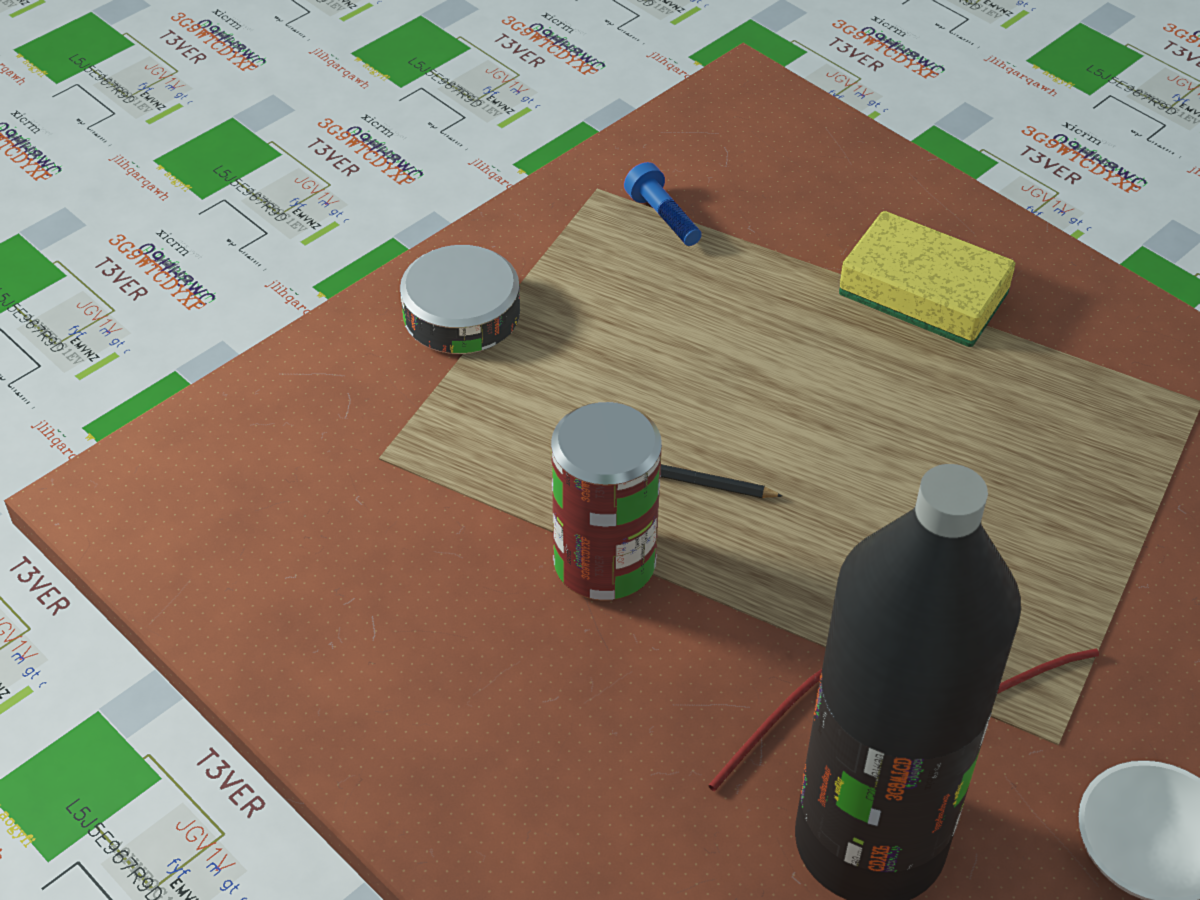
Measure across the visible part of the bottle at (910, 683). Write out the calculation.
Physical size ≈ 8.5 cm
Opposite edges: (822, 668), (995, 698)
Apparent size = √((995 − 822)² + (698 − 668)²) = 176 px
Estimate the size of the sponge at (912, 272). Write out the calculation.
Physical size ≈ 11.2 cm
Opposite edges: (854, 249), (998, 306)
Apparent size = √((998 − 854)² + (306 − 249)²) = 155 px
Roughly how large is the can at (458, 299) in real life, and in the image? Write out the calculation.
Physical size ≈ 8.4 cm
Opposite edges: (401, 299), (519, 299)
Apparent size = 519 − 401 = 118 px
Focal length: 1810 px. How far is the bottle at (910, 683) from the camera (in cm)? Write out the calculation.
Depth = focal length × physical size / apparent size = 1810 × 8.5 / 176 = 87.4 cm
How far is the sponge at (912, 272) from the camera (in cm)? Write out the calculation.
Depth = focal length × physical size / apparent size = 1810 × 11.2 / 155 = 130.8 cm
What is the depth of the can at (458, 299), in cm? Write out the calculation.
Depth = focal length × physical size / apparent size = 1810 × 8.4 / 118 = 128.8 cm
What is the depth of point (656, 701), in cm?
110.5
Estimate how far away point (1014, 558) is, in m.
1.177
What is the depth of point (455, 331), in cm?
127.3
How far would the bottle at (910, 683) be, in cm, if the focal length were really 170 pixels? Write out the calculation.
Depth = focal length × physical size / apparent size = 170 × 8.5 / 176 = 8.2 cm
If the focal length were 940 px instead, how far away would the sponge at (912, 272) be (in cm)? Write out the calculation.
Depth = focal length × physical size / apparent size = 940 × 11.2 / 155 = 67.9 cm
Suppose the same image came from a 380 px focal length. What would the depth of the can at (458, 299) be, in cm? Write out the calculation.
Depth = focal length × physical size / apparent size = 380 × 8.4 / 118 = 27.1 cm
